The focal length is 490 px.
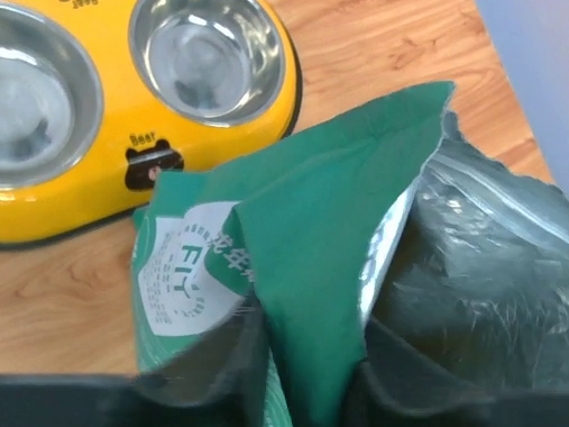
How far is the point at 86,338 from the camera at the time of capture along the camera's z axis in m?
0.395

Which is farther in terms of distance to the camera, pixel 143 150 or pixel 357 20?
pixel 357 20

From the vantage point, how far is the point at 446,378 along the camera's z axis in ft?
0.253

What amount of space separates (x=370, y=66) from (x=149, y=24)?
0.254 metres

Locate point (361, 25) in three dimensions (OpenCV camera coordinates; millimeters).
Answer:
(90, -217, 563)

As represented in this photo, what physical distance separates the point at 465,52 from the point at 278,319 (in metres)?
0.609

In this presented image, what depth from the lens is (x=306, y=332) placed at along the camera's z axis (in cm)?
10.9

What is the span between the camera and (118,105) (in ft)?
1.275

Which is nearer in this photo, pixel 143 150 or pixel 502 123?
pixel 143 150

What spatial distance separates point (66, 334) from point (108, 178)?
12.9 cm

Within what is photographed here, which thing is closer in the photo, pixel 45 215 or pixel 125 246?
pixel 45 215

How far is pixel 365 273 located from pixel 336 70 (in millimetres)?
466

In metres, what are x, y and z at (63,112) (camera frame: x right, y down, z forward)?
(-0.175, -0.080, 0.395)

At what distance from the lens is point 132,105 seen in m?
0.394

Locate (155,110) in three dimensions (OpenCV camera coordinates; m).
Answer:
(-0.104, -0.083, 0.401)

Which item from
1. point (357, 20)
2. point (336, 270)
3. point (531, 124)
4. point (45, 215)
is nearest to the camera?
point (336, 270)

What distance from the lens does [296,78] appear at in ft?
1.669

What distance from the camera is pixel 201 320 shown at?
0.168m

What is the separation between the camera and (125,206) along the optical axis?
1.358ft

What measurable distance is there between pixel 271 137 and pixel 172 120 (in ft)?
0.326

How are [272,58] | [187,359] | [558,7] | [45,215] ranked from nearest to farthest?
[187,359]
[45,215]
[272,58]
[558,7]

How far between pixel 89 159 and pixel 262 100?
16.2cm

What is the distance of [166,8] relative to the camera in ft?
1.421
